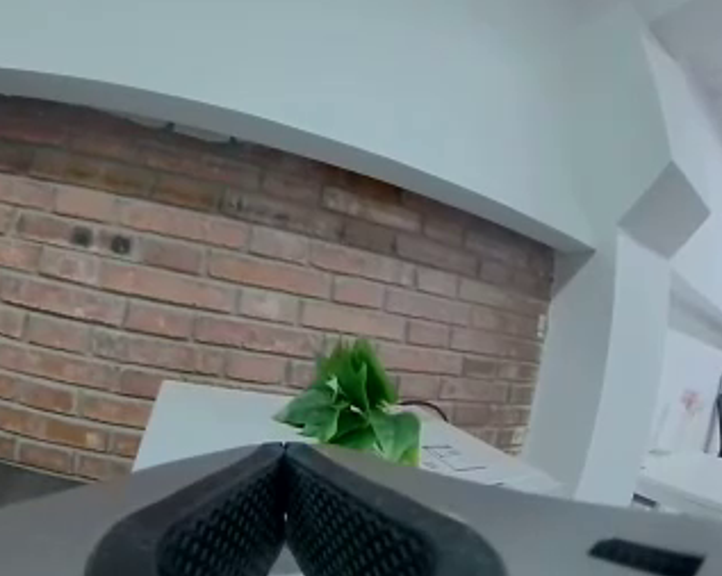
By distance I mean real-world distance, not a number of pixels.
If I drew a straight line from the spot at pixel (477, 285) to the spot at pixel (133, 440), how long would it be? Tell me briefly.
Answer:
It comes to 81.0 cm.
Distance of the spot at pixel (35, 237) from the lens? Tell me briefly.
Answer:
Roughly 41.3 cm.
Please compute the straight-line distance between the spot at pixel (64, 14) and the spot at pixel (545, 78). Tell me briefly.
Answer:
About 105.6 cm apart.
